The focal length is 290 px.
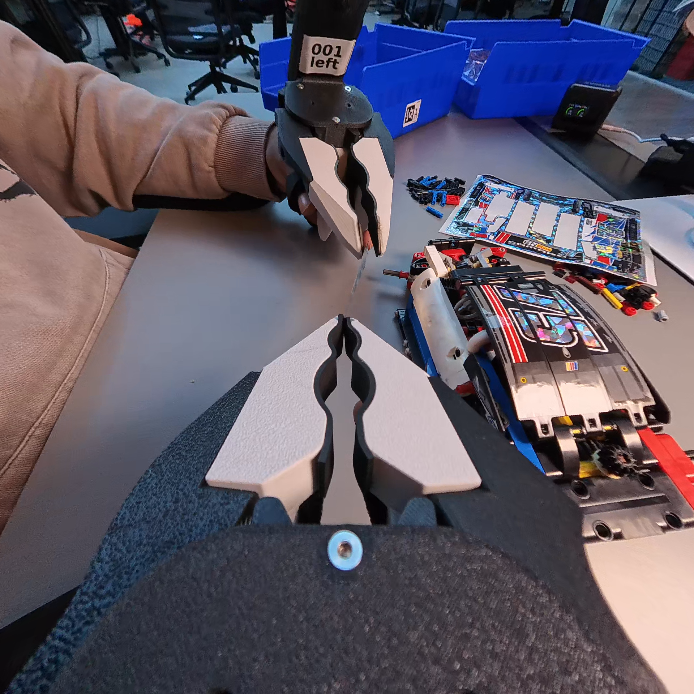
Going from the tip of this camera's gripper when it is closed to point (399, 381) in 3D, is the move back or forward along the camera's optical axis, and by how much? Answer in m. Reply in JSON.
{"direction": "back", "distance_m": 0.060}

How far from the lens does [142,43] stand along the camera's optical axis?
10.424 feet

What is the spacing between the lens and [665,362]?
0.23m

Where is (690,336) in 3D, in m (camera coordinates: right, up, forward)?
(0.289, 0.009, 0.245)

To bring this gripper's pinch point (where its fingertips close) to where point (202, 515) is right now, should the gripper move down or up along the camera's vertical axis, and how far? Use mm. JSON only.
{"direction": "down", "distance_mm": 48}

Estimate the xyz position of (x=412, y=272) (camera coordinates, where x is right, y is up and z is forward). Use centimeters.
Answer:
(5.8, 6.5, 25.5)

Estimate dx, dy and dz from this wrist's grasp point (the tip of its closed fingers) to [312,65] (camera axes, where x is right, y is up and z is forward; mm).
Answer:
(-27, 204, 73)

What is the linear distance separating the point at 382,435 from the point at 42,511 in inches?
8.50

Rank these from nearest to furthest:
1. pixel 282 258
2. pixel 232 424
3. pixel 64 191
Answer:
pixel 232 424 < pixel 282 258 < pixel 64 191

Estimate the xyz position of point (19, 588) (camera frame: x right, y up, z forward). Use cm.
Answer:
(-16.4, -12.1, 14.6)

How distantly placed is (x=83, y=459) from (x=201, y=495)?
0.18 meters

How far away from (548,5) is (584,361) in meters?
4.74

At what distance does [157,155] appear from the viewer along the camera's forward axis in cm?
30.4

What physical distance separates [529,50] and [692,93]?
4.77 m

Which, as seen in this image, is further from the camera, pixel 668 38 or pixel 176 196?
pixel 668 38

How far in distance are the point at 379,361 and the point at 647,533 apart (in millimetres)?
137

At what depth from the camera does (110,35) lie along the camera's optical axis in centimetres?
342.6

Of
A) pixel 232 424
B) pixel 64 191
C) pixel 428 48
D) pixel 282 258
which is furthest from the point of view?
pixel 428 48

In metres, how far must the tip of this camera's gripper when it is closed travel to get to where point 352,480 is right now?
0.10

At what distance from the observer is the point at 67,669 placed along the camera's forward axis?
1.55 inches

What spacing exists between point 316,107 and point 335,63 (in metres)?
0.04

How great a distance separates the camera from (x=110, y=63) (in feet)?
10.30

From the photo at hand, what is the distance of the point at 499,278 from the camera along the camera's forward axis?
0.607ft

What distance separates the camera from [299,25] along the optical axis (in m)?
0.20

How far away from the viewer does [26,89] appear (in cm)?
27.1

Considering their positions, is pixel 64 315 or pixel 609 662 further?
pixel 64 315

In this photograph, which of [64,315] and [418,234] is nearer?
[64,315]
